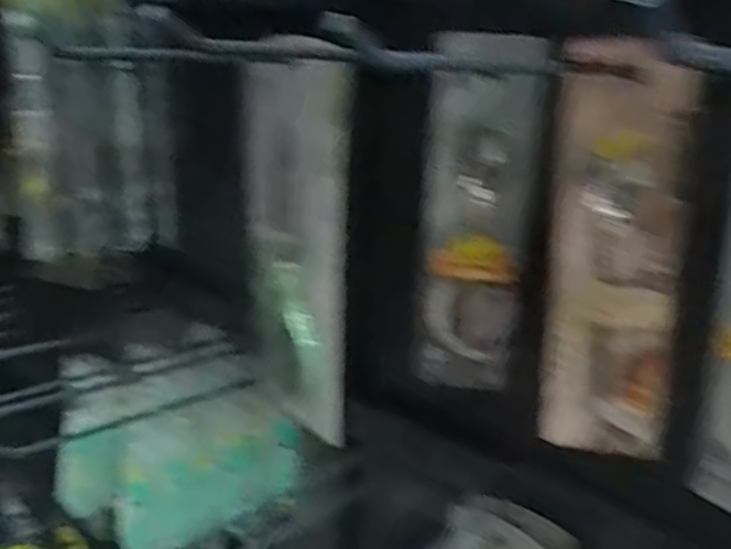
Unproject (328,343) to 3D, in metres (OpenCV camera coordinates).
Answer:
(-0.025, 0.047, 0.486)

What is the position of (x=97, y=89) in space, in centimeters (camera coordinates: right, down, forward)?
(-18.5, -12.7, 48.7)

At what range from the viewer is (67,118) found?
470 millimetres

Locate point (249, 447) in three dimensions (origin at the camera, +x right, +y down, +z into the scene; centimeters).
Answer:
(-10.9, 16.1, 66.4)

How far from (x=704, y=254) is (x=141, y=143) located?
393mm

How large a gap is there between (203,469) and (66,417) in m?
0.135

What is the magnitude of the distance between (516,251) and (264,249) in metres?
0.179

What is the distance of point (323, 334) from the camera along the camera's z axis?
1.585 ft

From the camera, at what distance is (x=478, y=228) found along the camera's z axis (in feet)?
1.610

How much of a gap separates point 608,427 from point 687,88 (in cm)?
20.9

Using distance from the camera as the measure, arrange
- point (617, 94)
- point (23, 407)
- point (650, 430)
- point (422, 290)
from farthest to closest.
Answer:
point (23, 407), point (422, 290), point (650, 430), point (617, 94)

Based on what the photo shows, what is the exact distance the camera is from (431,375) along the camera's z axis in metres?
0.541

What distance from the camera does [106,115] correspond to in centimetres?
50.7

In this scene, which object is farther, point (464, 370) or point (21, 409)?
point (21, 409)

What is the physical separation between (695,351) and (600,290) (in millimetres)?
61

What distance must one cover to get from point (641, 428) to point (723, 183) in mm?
163

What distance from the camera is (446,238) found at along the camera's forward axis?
0.496 meters

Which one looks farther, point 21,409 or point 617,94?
point 21,409

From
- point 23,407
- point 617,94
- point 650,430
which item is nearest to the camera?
point 617,94

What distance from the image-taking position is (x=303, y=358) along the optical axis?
0.501 metres

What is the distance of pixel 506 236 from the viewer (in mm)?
487

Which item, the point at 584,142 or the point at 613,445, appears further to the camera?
the point at 613,445

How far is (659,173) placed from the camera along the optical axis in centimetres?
39.2
